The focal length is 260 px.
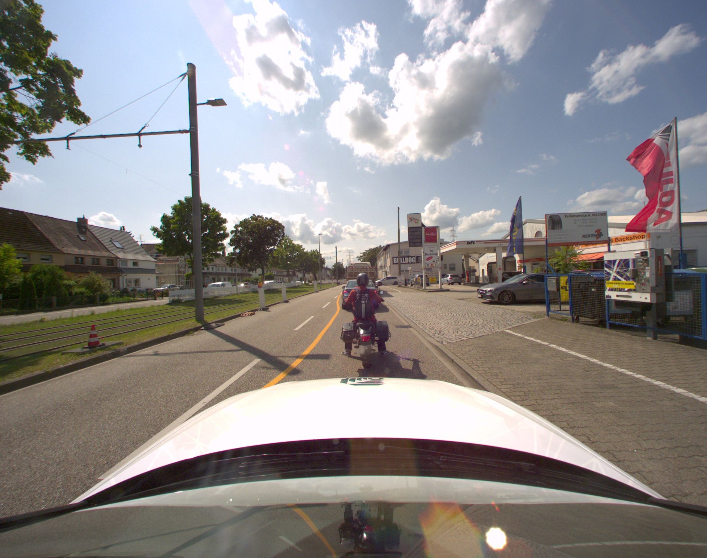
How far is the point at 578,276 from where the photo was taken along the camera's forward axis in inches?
281

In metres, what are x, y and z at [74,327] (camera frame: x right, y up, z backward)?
(-11.46, -2.01, -10.66)

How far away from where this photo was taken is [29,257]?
26949 mm

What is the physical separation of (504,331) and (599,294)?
2404 millimetres

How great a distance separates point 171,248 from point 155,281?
1048 inches

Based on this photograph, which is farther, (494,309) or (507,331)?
(494,309)

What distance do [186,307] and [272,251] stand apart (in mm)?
27761

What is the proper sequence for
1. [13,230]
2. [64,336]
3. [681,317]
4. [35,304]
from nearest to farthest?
[681,317]
[64,336]
[35,304]
[13,230]

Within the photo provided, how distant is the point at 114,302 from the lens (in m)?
25.3

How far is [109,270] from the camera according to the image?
3491 centimetres

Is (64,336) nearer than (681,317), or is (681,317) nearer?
(681,317)

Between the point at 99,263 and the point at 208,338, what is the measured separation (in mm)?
39516

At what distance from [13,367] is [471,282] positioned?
3755 centimetres

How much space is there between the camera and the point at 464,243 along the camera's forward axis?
1116 inches

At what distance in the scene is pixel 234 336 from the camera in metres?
7.64

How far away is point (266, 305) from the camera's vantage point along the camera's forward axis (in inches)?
635

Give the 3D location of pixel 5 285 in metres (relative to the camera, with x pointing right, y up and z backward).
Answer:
(-29.30, -0.69, -21.94)

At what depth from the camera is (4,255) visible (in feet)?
69.3

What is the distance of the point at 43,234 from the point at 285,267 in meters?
32.8

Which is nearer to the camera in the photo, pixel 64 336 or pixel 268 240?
pixel 64 336

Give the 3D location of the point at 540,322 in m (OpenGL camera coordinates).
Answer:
(5.03, -1.24, -7.33)

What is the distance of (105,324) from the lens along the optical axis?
11.3 meters

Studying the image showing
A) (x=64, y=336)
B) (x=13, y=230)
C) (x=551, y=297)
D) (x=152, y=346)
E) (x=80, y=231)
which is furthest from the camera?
(x=80, y=231)
